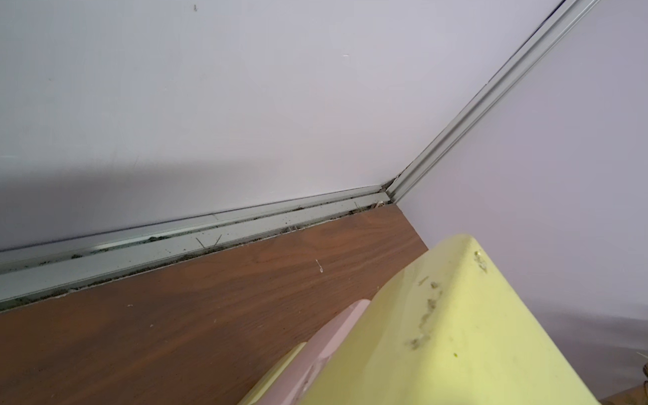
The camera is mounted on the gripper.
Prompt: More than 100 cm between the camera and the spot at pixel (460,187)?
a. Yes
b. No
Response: b

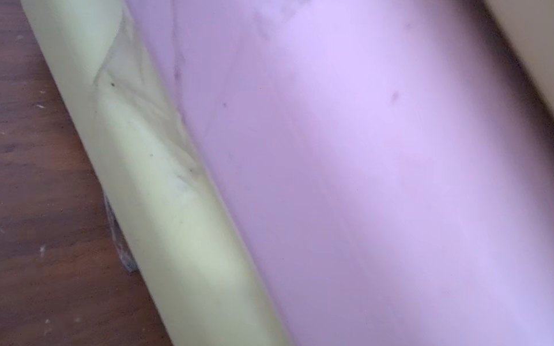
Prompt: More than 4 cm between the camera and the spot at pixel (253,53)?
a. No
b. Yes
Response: b

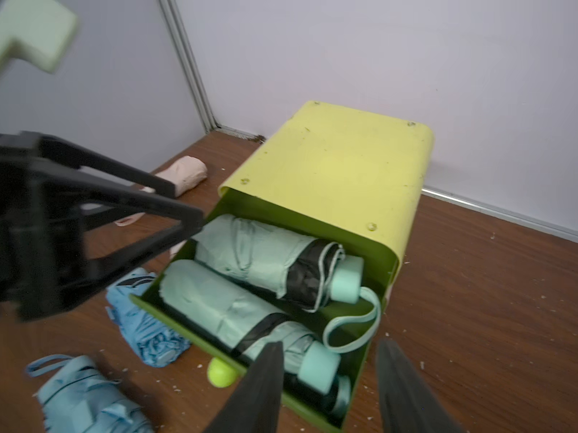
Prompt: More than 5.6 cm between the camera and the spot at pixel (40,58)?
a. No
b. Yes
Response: b

